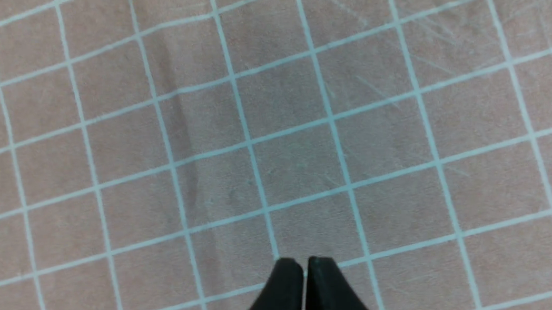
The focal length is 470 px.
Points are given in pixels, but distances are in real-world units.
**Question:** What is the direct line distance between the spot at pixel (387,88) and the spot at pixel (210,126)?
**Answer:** 100 millimeters

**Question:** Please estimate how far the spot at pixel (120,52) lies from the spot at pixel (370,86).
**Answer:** 147 millimeters

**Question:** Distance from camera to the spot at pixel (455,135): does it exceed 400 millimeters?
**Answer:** nope

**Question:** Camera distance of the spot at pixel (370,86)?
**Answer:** 257 millimeters

